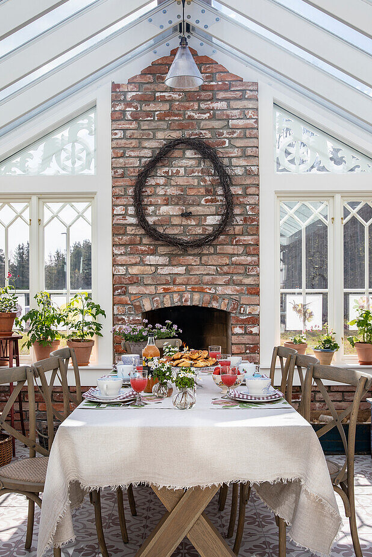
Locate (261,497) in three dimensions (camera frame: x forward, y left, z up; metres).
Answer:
(2.54, -0.36, -1.03)

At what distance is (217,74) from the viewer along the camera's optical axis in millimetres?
4859

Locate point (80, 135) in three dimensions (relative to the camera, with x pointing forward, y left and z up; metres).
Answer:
(4.90, 0.95, 1.28)

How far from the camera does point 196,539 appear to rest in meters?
2.25

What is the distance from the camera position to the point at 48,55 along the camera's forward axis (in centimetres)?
382

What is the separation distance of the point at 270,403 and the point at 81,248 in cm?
286

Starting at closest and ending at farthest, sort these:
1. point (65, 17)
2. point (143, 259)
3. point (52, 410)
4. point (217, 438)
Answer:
point (217, 438) < point (52, 410) < point (65, 17) < point (143, 259)

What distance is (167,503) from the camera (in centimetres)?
224

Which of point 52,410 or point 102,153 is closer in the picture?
point 52,410

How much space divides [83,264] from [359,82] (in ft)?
8.93

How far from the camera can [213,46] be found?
4.81m

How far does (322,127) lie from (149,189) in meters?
1.61

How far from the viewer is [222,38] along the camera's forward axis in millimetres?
4441

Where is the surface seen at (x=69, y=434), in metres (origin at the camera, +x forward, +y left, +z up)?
(2.16, 0.47, -0.63)

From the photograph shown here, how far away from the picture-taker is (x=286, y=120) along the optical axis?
4.92 meters

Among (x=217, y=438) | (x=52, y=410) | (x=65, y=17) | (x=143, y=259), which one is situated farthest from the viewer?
(x=143, y=259)

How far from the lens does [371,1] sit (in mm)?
3165

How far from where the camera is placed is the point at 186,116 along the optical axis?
4.84 meters

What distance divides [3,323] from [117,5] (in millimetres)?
2578

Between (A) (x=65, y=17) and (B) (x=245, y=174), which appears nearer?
(A) (x=65, y=17)

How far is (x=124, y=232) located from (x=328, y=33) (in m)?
2.23

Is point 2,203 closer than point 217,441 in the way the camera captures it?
No

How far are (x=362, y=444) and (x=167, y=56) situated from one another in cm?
372
